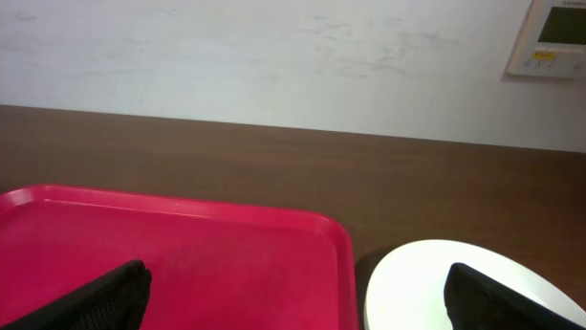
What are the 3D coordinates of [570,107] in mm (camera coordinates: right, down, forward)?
(516, -107, 567)

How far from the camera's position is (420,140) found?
61.2 cm

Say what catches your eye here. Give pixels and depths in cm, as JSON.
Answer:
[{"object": "tray", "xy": [184, 251], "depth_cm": 32.1}, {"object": "small control panel", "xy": [566, 35], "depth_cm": 50.5}]

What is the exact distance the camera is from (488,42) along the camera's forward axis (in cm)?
52.3

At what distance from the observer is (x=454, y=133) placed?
610 millimetres

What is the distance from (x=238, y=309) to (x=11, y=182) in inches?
14.52

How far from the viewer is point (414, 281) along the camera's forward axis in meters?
0.289

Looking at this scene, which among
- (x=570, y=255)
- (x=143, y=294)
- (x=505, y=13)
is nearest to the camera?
(x=143, y=294)

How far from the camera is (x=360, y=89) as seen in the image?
580 millimetres

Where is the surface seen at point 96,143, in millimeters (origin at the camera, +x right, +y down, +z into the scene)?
(-332, -37, 521)

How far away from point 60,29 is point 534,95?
2.894 ft

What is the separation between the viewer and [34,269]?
29.1 cm

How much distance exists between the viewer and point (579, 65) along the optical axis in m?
0.526

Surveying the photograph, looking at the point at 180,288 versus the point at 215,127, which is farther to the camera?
the point at 215,127

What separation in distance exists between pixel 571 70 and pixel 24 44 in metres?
1.000

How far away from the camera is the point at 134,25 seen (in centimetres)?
55.5

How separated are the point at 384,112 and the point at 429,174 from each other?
6.38 inches

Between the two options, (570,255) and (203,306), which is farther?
(570,255)
